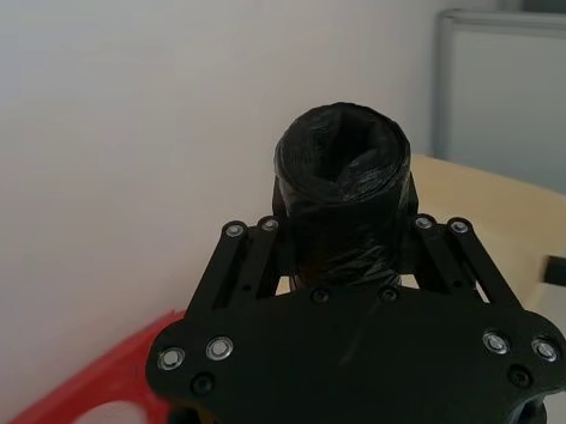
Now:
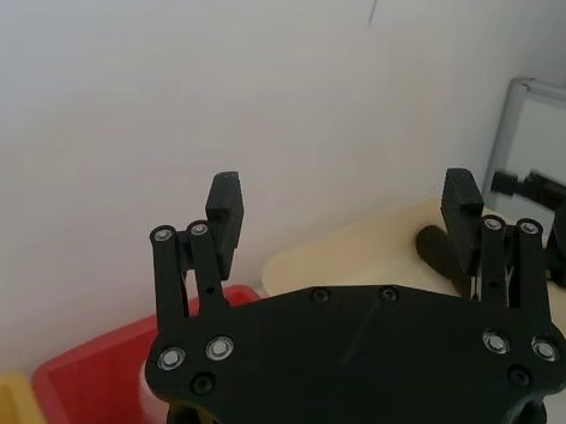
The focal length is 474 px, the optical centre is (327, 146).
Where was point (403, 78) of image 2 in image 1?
[315, 40]
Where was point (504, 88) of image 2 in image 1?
[432, 24]
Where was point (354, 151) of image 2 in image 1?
[280, 129]
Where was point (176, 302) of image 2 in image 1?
on the gripper
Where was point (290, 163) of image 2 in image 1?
[208, 161]
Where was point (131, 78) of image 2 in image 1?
out of view
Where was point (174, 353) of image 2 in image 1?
on the gripper
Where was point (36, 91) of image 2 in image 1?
out of view
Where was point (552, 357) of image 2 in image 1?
on the gripper
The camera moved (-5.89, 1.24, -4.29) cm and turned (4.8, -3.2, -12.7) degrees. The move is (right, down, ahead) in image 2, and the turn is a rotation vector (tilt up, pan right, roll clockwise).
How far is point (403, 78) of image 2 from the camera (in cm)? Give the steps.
Same point in image 1: (315, 40)
Lens distortion: small
With the camera's turn undone = (315, 40) rotated by (-4.8, 3.2, 12.7) degrees = (360, 83)
Disparity in x = 360 - 403 = -43 px
Pixels from centre = 360 - 327 = 33 px
Depth = (focal length × move right - pixels from centre × move ahead) / disparity = (474 × (-5.89) - 33 × (-4.29)) / (-43) = (-2791.86 - (-141.57)) / (-43) = -2650.29 / (-43) = 61.6 cm
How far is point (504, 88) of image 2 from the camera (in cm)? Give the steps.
Same point in image 1: (432, 24)
Lens distortion: small
With the camera's turn undone = (432, 24) rotated by (-4.8, 3.2, 12.7) degrees = (478, 92)
Disparity in x = 478 - 504 = -26 px
Pixels from centre = 478 - 327 = 151 px
Depth = (focal length × move right - pixels from centre × move ahead) / disparity = (474 × (-5.89) - 151 × (-4.29)) / (-26) = (-2791.86 - (-647.79)) / (-26) = -2144.07 / (-26) = 82.5 cm
